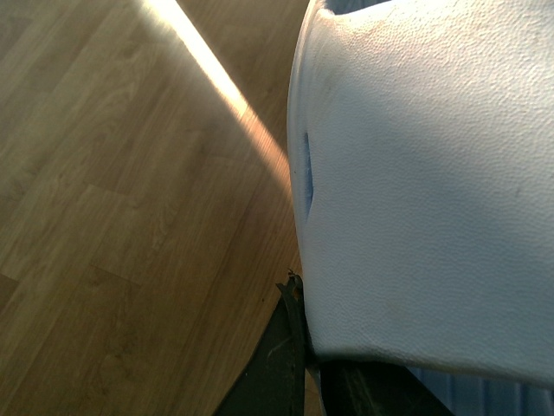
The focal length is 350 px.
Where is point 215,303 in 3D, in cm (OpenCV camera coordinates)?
(-8.6, 12.9, 48.7)

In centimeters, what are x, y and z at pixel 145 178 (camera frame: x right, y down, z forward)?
(-22.7, -6.0, 59.9)

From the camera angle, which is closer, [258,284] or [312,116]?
[312,116]

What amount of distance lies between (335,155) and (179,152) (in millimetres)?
566

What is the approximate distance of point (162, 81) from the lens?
2.247ft

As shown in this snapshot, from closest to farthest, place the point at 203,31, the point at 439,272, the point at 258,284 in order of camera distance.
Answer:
the point at 439,272
the point at 258,284
the point at 203,31

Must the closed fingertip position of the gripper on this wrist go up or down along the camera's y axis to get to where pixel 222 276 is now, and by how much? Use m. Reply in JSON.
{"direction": "down", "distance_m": 0.070}

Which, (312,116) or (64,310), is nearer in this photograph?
(312,116)

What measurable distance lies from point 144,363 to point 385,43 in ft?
1.699

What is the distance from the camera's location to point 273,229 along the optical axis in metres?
0.509

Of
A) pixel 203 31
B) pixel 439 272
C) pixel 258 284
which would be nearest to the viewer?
pixel 439 272

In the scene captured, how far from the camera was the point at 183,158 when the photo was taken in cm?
59.6

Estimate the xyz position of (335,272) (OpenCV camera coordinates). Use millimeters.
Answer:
(12, 12, 70)

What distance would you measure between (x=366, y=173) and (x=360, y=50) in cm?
3.2

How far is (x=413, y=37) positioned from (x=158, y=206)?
1.796 ft

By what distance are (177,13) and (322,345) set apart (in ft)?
2.854

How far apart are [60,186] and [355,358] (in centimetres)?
72.0

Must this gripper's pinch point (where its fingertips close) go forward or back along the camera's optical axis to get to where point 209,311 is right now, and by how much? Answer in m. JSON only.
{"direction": "forward", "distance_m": 0.383}

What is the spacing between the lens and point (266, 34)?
0.670 metres

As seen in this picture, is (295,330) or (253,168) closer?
(295,330)

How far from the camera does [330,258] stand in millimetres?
72

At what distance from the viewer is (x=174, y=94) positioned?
2.170ft

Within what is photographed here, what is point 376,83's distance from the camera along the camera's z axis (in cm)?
7.2

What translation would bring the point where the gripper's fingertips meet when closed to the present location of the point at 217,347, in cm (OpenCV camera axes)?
(-8.8, 16.1, 36.2)

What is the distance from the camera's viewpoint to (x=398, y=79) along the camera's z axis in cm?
6.9

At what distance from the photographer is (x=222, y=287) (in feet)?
1.619

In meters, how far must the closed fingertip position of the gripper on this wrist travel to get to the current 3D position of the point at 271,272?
0.388
